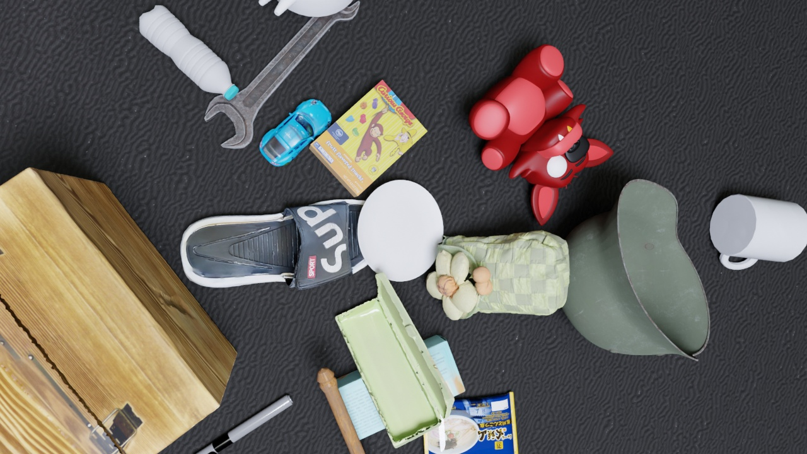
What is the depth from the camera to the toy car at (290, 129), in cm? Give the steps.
Edges: (265, 159), (326, 106)
Physical size parallel to the image plane ~ 10.3 cm
Size in the image = sqrt((326 - 265)**2 + (159 - 106)**2) = 81 px
Focal length ~ 580 px
Distance = focal length * physical size / size in the image = 580 * 10.3 / 81 = 73.8 cm
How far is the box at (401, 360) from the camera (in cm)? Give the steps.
Edges: (375, 274), (450, 413)
Physical size parallel to the image plane ~ 19.3 cm
Size in the image = sqrt((450 - 375)**2 + (413 - 274)**2) = 158 px
Distance = focal length * physical size / size in the image = 580 * 19.3 / 158 = 70.8 cm
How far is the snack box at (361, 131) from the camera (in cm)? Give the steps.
Edges: (330, 172), (405, 105)
Physical size parallel to the image plane ~ 13.3 cm
Size in the image = sqrt((405 - 330)**2 + (172 - 105)**2) = 101 px
Distance = focal length * physical size / size in the image = 580 * 13.3 / 101 = 76.4 cm
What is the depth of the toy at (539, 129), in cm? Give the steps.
Edges: (516, 65), (605, 161)
Physical size parallel to the image plane ~ 17.7 cm
Size in the image = sqrt((605 - 516)**2 + (161 - 65)**2) = 131 px
Distance = focal length * physical size / size in the image = 580 * 17.7 / 131 = 78.4 cm
